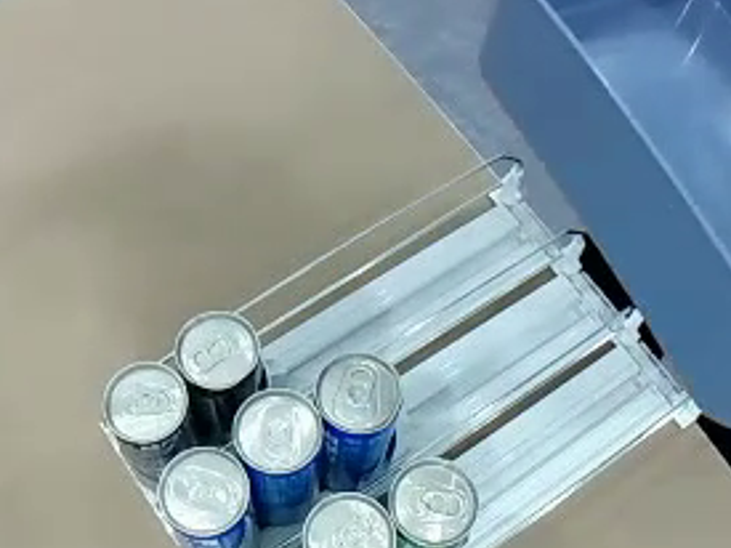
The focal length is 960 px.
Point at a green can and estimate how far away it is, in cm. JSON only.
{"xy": [437, 501], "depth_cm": 53.7}
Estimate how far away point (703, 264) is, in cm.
41.3
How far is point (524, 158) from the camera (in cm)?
184.8
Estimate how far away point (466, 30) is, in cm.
193.1
